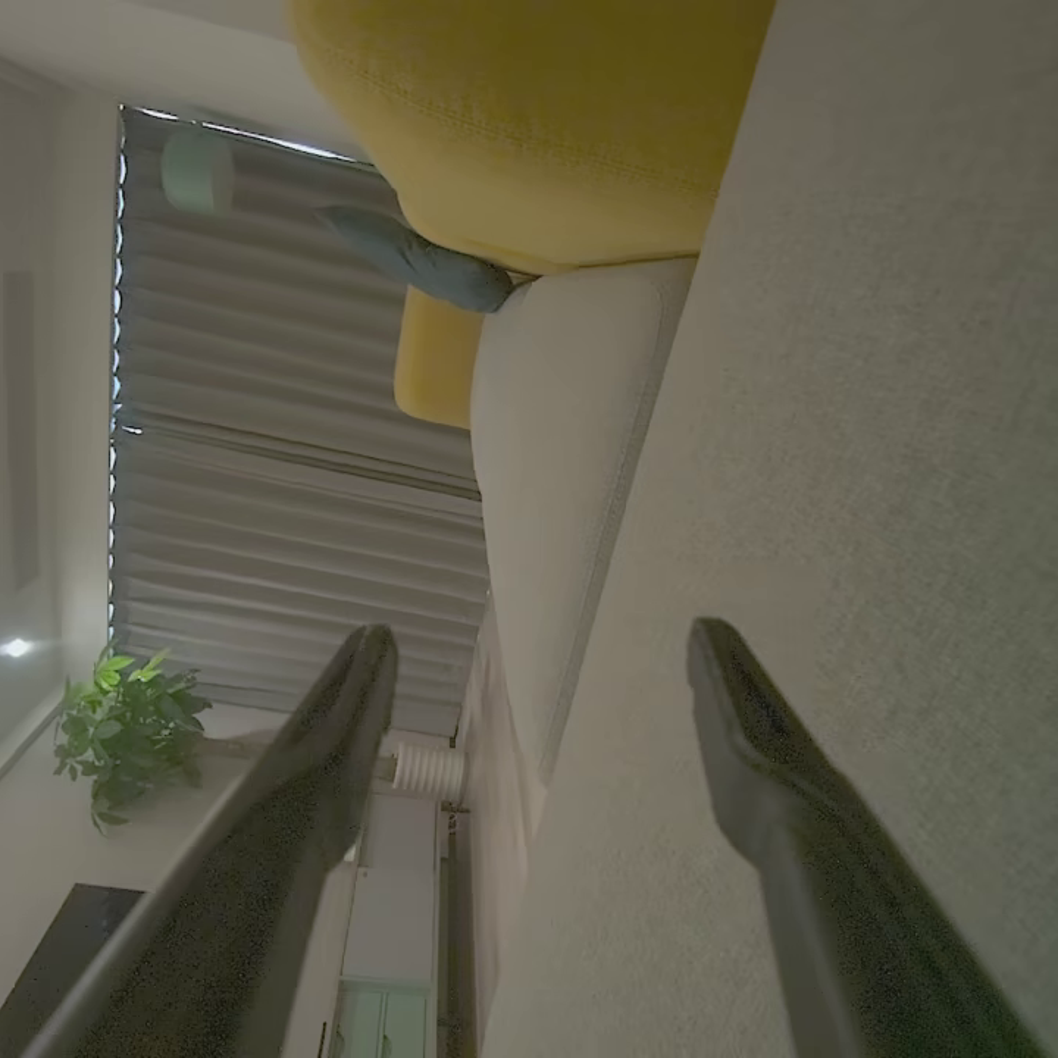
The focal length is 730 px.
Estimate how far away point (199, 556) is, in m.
4.049
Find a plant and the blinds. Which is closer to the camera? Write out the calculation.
Plant: at (128, 728), depth: about 334.3 cm
Blinds: at (282, 501), depth: about 396.2 cm
Compare the depths: 334.3 < 396.2
Closer: plant
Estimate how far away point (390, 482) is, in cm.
395.1
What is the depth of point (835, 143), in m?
0.259
